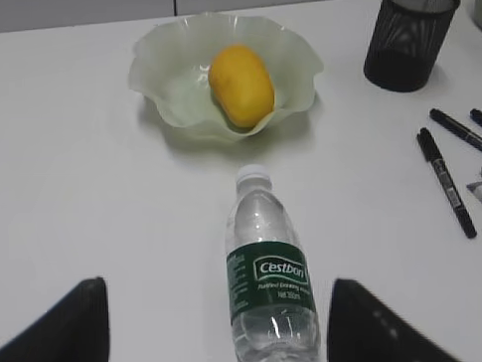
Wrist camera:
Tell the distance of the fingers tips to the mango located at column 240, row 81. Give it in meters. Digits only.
0.418
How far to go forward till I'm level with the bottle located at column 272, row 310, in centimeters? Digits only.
18.0
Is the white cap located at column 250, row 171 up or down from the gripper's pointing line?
down
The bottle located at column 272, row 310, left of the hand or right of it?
right
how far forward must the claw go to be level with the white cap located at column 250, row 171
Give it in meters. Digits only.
0.305
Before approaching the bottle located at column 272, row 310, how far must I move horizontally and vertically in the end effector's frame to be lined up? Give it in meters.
right 0.042, down 0.124
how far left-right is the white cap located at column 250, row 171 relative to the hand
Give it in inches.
right 1.4
